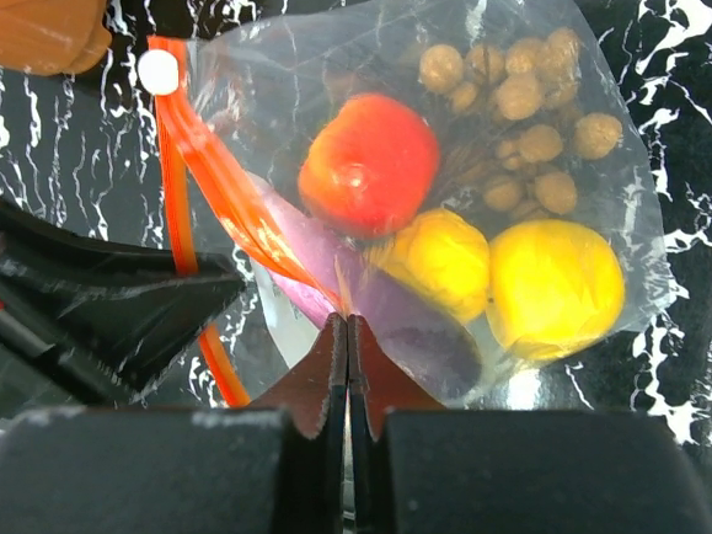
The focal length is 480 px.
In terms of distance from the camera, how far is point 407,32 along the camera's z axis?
1.048 feet

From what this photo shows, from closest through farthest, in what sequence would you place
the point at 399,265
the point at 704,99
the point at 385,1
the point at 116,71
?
the point at 399,265 < the point at 704,99 < the point at 385,1 < the point at 116,71

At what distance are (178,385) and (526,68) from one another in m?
0.389

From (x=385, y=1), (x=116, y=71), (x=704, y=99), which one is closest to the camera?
(x=704, y=99)

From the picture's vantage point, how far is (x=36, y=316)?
0.616 feet

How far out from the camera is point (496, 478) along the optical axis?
3.1cm

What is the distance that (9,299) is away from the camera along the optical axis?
7.07 inches

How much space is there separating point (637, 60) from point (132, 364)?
34.2 cm

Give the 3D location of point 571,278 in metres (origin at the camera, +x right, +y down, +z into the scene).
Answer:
(0.107, 0.006, 0.239)

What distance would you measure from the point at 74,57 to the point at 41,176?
5.26 inches

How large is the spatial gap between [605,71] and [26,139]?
1.721 ft

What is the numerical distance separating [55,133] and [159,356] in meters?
0.345

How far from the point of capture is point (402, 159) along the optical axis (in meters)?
0.244

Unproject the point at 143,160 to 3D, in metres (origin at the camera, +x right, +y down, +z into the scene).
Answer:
(-0.193, -0.097, 0.434)

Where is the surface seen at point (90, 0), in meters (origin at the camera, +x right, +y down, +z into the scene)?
(-0.221, -0.222, 0.393)

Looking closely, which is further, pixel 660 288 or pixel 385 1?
pixel 385 1

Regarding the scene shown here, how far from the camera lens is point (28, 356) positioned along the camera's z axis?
0.191 m

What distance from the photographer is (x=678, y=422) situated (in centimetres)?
31.2

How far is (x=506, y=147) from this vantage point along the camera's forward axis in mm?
307

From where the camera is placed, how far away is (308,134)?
0.241 m

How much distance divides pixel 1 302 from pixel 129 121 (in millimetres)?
304

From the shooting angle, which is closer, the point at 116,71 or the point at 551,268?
the point at 551,268
